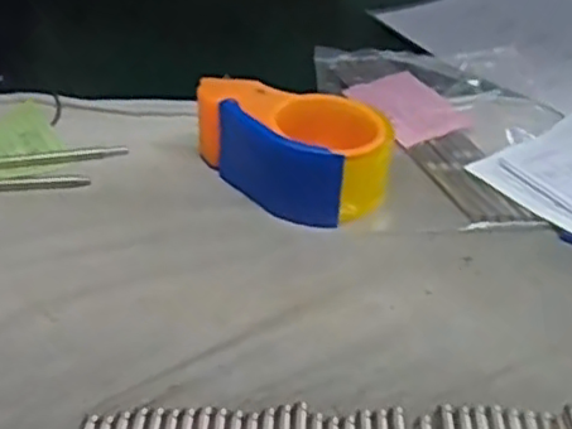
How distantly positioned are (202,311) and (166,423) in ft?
0.279

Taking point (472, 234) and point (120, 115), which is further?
point (120, 115)

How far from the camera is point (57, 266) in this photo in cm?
48.2

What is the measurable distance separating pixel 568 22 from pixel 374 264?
16.88 inches

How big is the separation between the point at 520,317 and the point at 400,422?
10.8cm

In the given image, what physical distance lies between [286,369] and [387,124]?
0.680 ft

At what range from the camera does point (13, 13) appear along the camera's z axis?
29.97 inches

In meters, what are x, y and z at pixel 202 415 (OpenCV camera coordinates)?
(-0.042, 0.101, 0.393)

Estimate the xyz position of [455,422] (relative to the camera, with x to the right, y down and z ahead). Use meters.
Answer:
(0.084, 0.103, 0.389)

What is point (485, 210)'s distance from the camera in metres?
0.533

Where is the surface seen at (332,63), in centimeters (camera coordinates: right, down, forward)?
(4.3, -13.9, 72.1)

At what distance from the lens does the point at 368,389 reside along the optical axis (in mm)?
409

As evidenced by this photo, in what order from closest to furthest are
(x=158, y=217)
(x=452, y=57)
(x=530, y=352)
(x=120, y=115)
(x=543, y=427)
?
1. (x=543, y=427)
2. (x=530, y=352)
3. (x=158, y=217)
4. (x=120, y=115)
5. (x=452, y=57)

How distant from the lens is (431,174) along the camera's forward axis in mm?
566

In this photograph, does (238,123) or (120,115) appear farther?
(120,115)

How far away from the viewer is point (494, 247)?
0.508m

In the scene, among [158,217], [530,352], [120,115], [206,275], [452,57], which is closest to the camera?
[530,352]

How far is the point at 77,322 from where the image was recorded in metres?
0.449

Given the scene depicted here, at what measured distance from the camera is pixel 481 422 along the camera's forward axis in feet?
1.270

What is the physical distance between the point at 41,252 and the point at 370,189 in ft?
0.737

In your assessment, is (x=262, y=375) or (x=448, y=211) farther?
(x=448, y=211)

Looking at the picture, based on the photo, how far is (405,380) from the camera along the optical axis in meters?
0.414

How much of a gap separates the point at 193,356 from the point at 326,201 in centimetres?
14.5
